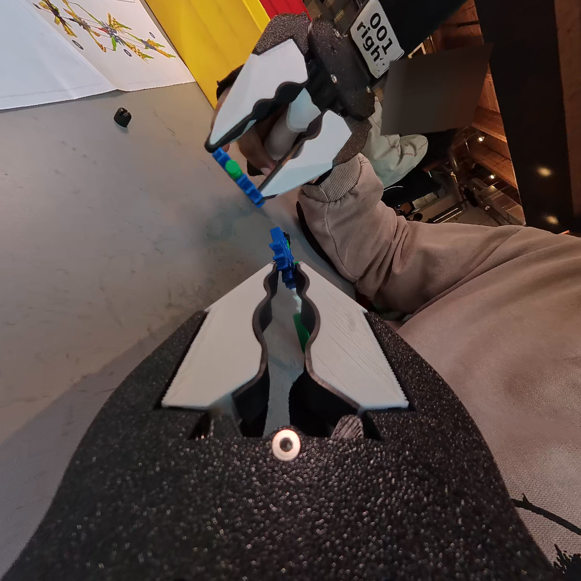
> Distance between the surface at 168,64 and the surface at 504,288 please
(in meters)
That's roughly 0.488 meters.
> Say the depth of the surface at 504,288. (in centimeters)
The surface at 504,288 sits about 30.3 centimeters away.
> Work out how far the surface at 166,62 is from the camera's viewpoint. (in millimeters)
It's roughly 285 millimeters from the lens.
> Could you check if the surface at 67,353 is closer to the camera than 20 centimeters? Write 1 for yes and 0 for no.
1
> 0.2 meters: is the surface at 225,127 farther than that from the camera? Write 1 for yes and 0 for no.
0
